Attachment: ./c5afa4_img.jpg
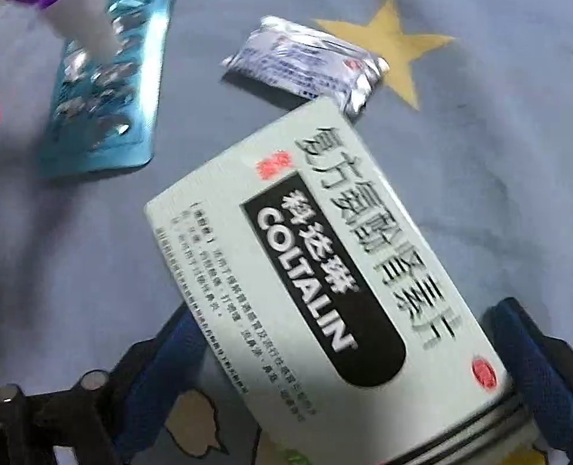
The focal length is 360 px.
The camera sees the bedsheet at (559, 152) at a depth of 4.0 inches.
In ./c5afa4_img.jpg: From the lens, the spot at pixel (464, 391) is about 3.3 inches away.
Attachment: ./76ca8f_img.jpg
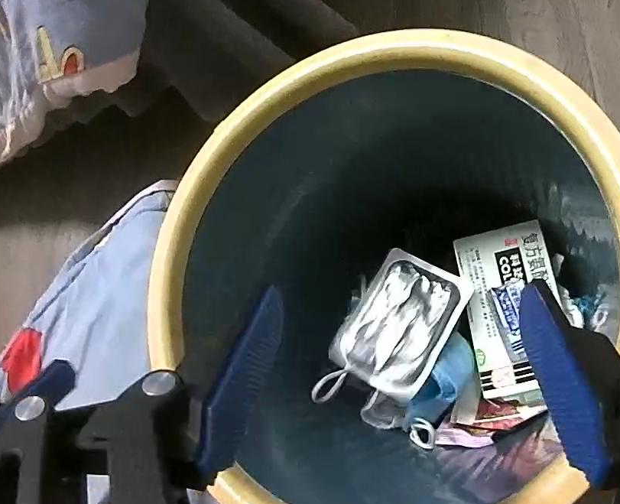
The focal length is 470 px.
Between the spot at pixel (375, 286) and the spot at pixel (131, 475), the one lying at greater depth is the spot at pixel (375, 286).
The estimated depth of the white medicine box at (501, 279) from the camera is 12.8 inches.
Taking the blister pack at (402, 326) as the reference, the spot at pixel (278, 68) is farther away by 3.7 inches.
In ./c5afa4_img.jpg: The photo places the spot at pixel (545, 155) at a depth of 4.0 inches.
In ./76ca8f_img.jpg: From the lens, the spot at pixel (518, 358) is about 12.0 inches away.
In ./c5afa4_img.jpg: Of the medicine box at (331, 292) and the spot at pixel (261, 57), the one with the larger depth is the spot at pixel (261, 57).
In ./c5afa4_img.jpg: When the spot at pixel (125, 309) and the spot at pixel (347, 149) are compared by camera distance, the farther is the spot at pixel (125, 309).
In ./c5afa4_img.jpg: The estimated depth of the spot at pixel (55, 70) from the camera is 5.9 inches.
